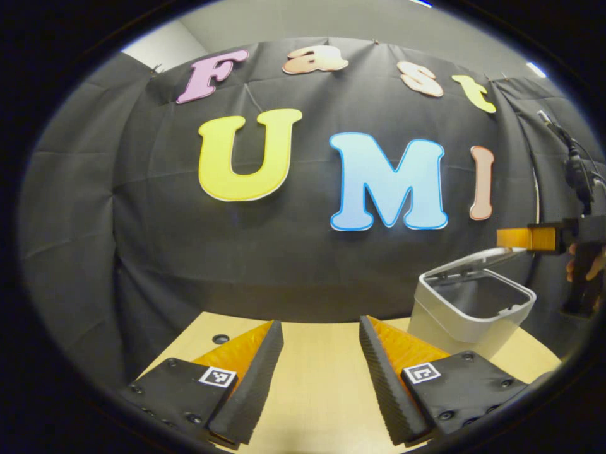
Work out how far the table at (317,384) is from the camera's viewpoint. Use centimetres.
34.5 centimetres.
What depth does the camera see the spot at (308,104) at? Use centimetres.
56.9 centimetres.
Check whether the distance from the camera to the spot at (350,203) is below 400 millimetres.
No.
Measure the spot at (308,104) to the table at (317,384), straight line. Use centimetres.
93.4 centimetres.
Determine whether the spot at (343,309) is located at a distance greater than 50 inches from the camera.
No.
